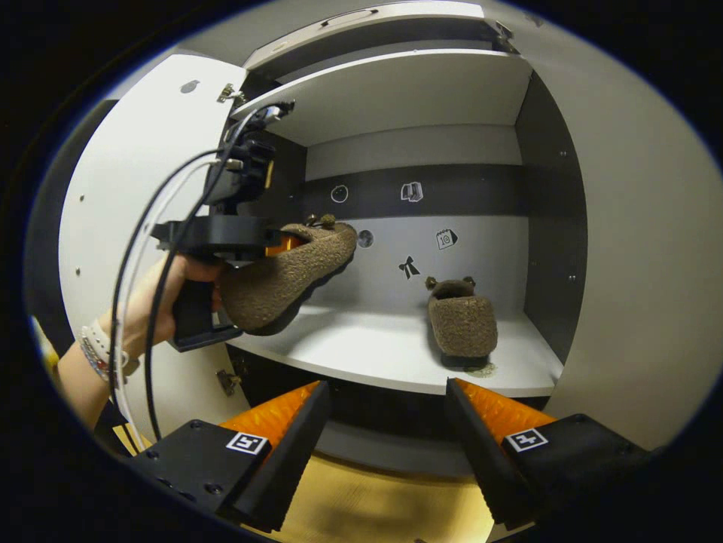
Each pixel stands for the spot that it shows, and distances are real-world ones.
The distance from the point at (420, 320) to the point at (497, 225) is 9.8 inches.
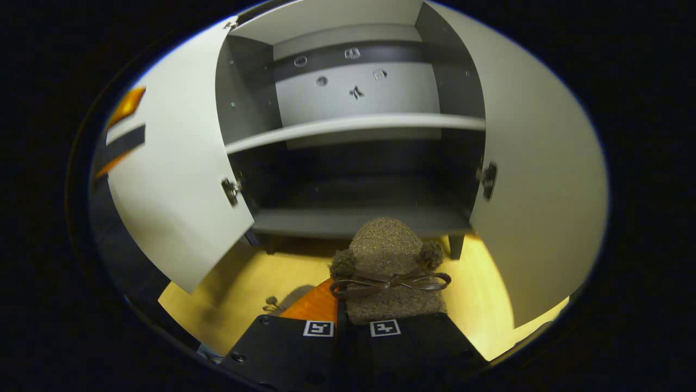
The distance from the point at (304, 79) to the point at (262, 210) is 18.0 inches.
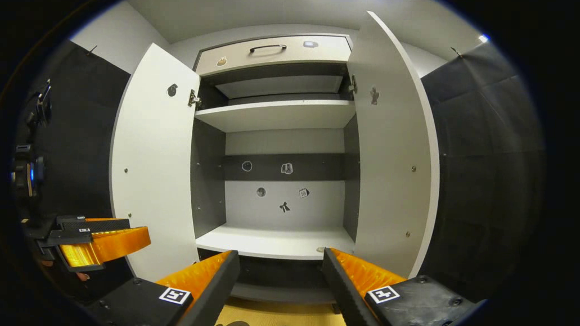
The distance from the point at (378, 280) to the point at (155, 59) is 22.5 inches.
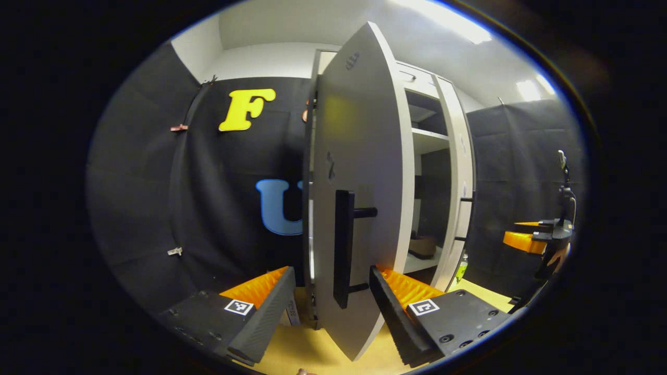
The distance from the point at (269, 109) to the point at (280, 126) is 5.6 inches.
